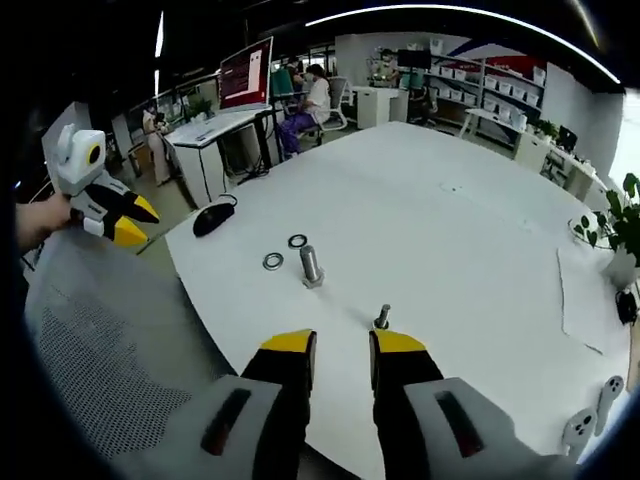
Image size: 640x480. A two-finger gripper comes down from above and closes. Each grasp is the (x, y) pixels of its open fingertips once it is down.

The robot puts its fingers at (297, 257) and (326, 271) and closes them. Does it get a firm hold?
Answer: Yes

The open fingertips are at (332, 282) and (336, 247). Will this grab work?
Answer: No

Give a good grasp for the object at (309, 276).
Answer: [[295, 277], [322, 252]]

